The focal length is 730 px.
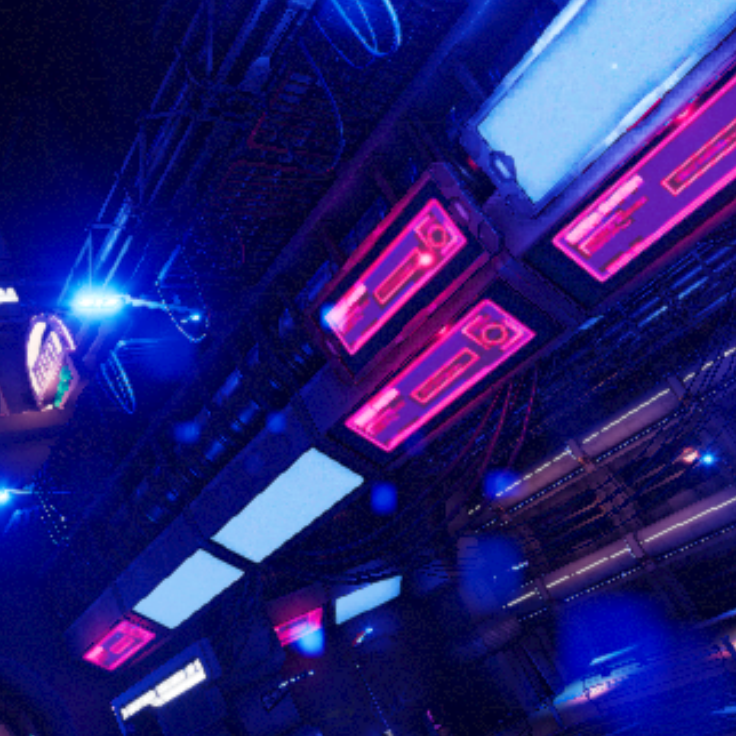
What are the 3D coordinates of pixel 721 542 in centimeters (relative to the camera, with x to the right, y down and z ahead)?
(1383, 706, 2912)

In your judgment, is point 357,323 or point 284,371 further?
point 284,371

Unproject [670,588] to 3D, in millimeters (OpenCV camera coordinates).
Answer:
(12486, 9307, 30300)

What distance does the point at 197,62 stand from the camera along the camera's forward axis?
22491 mm

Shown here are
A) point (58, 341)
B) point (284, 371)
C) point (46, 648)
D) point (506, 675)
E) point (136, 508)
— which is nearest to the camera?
point (284, 371)

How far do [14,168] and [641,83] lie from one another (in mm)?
53484

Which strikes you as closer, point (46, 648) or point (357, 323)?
point (357, 323)

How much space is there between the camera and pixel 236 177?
167 feet

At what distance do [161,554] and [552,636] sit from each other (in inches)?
913

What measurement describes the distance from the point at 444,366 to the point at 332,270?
278 cm

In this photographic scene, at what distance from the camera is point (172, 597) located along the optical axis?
18.8 meters

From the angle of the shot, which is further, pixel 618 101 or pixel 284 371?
pixel 284 371

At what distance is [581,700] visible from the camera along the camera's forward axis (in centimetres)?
2777

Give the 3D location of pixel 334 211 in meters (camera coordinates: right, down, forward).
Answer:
(-0.62, -2.62, 13.08)

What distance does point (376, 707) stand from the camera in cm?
2905

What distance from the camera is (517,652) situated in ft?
103

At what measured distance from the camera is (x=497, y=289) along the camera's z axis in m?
11.2

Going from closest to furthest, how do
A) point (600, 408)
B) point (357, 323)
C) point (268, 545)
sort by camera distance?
point (357, 323) → point (268, 545) → point (600, 408)

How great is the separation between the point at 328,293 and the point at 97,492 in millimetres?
10526

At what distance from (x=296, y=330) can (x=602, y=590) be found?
23.5 m

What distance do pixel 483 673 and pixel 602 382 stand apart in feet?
44.4

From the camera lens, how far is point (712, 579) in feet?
96.7

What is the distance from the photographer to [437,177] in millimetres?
10907
